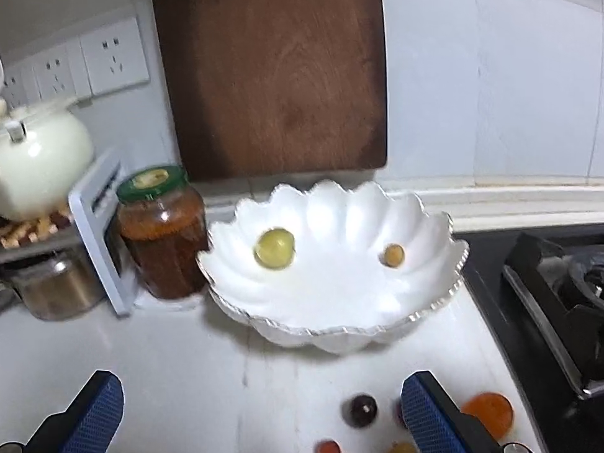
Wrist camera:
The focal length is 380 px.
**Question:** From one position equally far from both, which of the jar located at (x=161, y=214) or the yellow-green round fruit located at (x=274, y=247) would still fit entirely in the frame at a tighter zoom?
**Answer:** the yellow-green round fruit

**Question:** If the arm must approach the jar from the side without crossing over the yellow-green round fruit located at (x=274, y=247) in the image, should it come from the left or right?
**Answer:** left

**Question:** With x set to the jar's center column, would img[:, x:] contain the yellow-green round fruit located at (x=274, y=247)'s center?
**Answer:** yes

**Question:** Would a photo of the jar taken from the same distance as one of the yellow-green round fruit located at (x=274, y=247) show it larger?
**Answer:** yes

